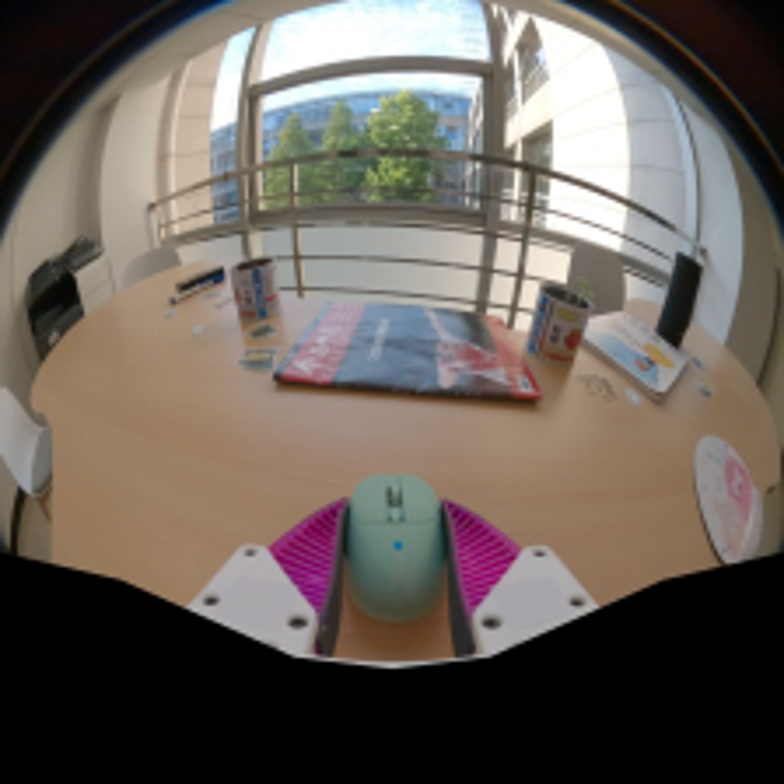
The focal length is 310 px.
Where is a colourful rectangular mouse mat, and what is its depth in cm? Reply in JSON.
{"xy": [414, 344], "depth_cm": 36.3}
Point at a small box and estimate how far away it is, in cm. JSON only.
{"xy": [253, 302], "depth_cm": 41.6}
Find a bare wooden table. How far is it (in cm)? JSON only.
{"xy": [211, 439], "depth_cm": 24.5}
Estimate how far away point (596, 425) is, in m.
0.267
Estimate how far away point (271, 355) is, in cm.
35.5
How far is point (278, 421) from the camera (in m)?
0.267
